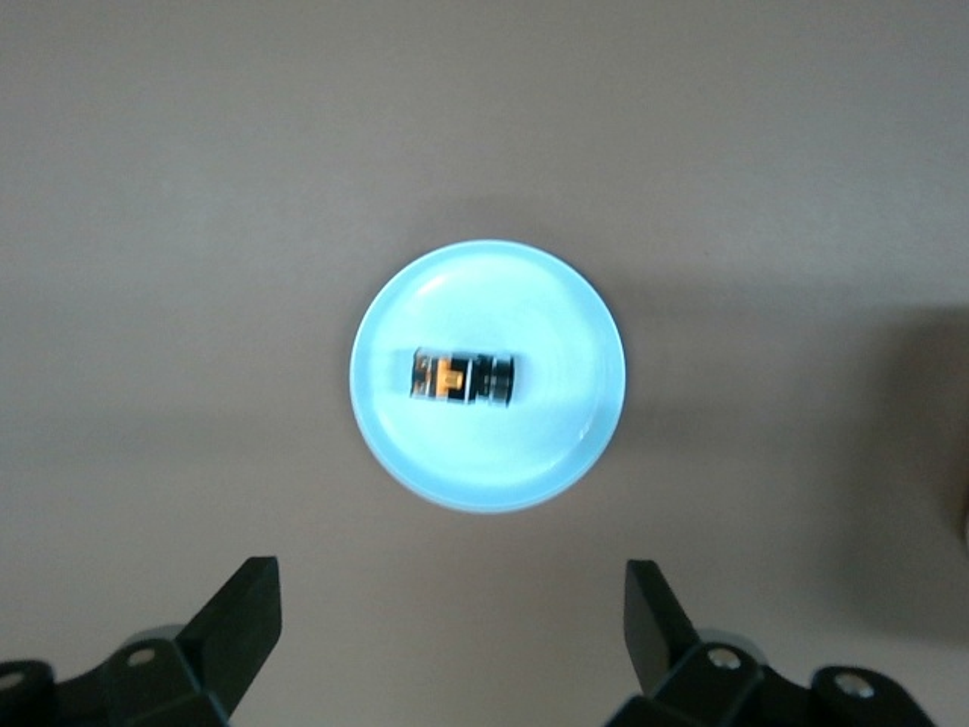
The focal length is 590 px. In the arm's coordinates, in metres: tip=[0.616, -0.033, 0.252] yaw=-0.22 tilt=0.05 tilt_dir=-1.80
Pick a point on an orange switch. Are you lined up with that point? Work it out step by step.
Orange switch: at (465, 377)
Going straight down, the gripper lands at: (475, 409)
Error right in the picture ≈ -0.005 m
Error up in the picture ≈ 0.027 m
Picture right, in the arm's axes = (cos(yaw), sin(yaw)) = (cos(-0.22), sin(-0.22)) = (0.976, -0.218)
Picture up, in the arm's axes = (-sin(yaw), cos(yaw)) = (0.218, 0.976)
Move = error right · picture right + error up · picture up = -0.005 · (0.976, -0.218) + 0.027 · (0.218, 0.976) = (0.001, 0.027) m
Goal = tip + move = (0.616, -0.033) + (0.001, 0.027) = (0.617, -0.006) m
Length of the move = √(0.001² + 0.027²) = 0.027 m
Lined up (within 0.02 m)? 0.027 ≥ 0.02, so no
